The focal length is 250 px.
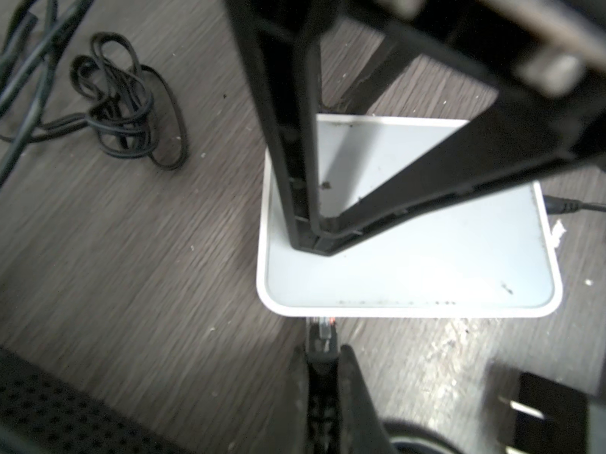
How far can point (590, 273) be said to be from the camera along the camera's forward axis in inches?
4.16

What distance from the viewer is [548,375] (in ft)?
0.322

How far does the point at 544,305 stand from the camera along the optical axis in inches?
3.34

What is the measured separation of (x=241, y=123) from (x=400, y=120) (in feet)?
0.237

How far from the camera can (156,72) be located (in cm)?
12.5

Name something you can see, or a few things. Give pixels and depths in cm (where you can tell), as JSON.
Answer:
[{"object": "plug", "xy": [322, 331], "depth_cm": 8.6}, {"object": "white rounded box", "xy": [411, 271], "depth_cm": 8.9}, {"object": "coiled black cord", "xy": [128, 106]}, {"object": "thin black lead", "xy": [577, 206], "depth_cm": 11.1}, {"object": "black power adapter", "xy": [538, 412], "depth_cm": 8.7}]

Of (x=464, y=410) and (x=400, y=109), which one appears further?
(x=400, y=109)

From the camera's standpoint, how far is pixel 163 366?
102 millimetres

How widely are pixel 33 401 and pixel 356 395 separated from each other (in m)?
0.102

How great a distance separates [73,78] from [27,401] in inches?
4.86

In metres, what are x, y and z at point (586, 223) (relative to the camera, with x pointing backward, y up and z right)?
(-0.110, 0.002, 0.133)

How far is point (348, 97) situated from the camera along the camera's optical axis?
4.23 inches

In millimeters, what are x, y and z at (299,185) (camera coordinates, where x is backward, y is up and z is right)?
(-63, 10, -1)

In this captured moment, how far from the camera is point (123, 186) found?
0.116m

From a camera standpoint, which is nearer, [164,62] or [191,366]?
[191,366]

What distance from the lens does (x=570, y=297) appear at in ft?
0.340

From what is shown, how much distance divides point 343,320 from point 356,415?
4.1 centimetres
